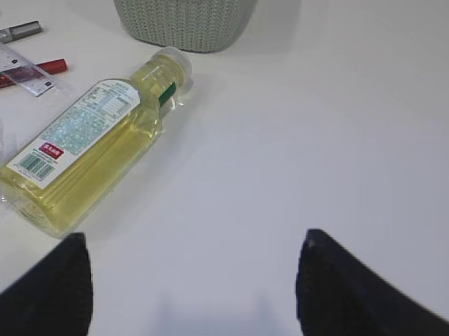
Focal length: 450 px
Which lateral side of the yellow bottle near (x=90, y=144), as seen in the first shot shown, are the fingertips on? right
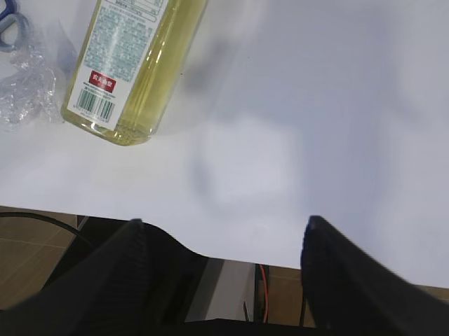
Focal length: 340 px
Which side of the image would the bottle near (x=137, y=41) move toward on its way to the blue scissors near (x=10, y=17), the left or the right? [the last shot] left
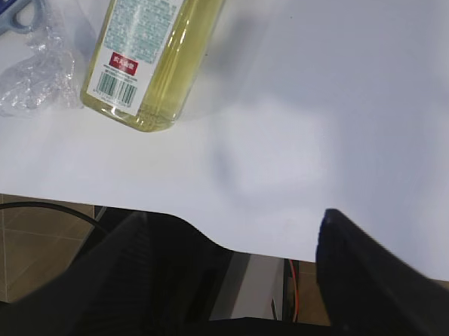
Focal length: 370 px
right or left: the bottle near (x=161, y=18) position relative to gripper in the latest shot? left
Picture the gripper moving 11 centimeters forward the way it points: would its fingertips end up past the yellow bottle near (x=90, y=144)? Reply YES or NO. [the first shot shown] NO
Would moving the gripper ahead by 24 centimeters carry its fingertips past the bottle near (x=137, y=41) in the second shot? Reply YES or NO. YES
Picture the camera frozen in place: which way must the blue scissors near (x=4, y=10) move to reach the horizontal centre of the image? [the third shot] right
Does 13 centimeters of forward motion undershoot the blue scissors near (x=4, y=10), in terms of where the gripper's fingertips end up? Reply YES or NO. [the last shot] YES
